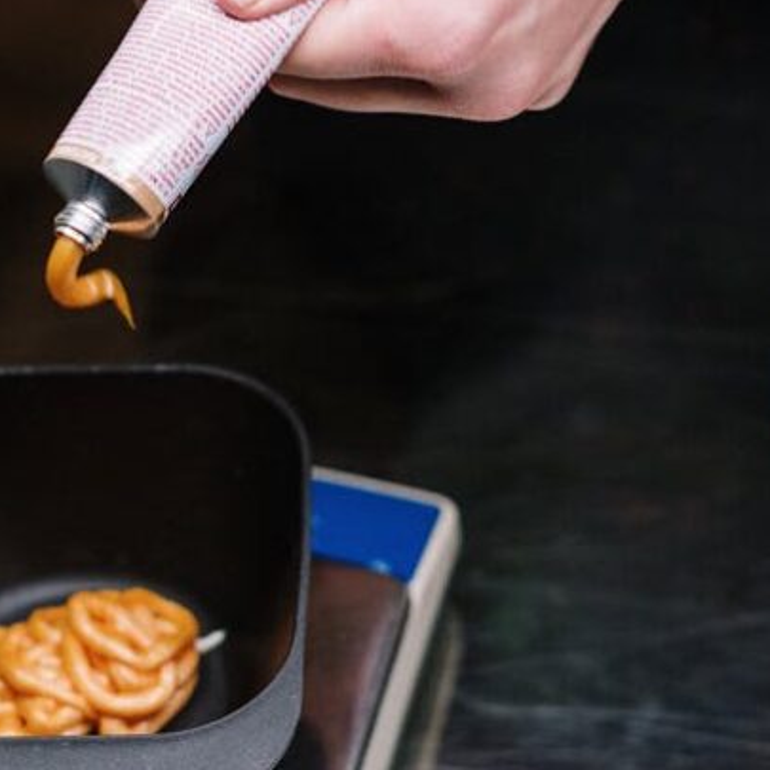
Input: the brown paste extruding from nozzle seen at [84, 284], width
No need to be exact. Tell me briefly.
Output: About 1cm, judging by the image.
